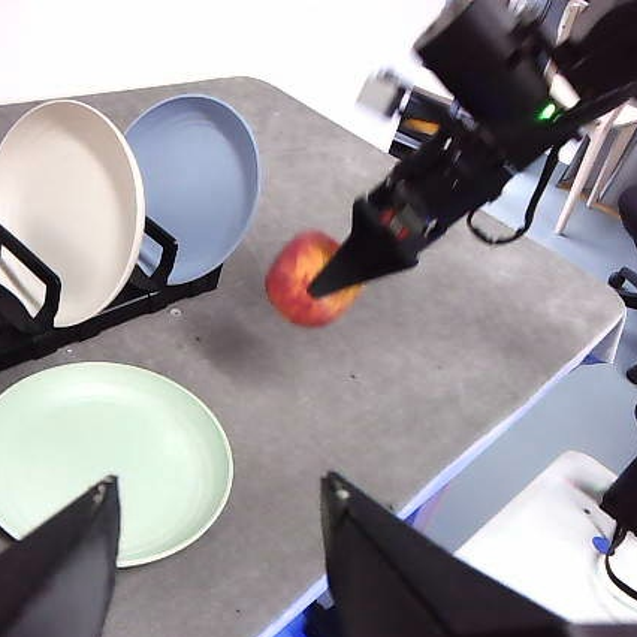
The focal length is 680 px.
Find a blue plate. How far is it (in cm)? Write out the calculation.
Pixel: (196, 178)
Edges: (179, 96), (224, 261)
Apparent size = √((224 - 179)² + (261 - 96)²) = 171 px
Physical size ≈ 18.6 cm
Depth = focal length · physical size / apparent size = 680 · 18.6 / 171 = 74.0 cm
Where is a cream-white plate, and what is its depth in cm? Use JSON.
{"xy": [62, 202], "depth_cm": 64.6}
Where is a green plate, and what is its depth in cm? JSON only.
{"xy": [100, 461], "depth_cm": 54.6}
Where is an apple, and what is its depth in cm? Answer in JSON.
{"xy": [305, 277], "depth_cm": 55.6}
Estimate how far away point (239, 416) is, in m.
0.625
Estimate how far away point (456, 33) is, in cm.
41.9
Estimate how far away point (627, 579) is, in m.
0.577
